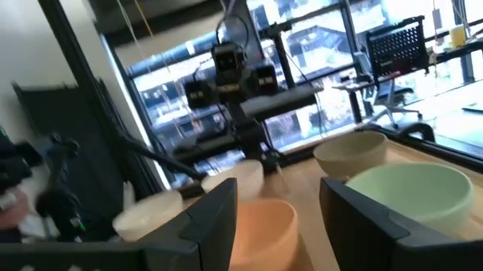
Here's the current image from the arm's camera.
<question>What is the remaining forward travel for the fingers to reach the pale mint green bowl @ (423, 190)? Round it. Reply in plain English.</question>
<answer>That'd be 9 inches.</answer>
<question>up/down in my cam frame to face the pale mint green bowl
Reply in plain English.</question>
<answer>Shift down, then it points at the pale mint green bowl.</answer>
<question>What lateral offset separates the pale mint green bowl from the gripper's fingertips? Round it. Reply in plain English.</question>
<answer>It's 9 inches right.</answer>
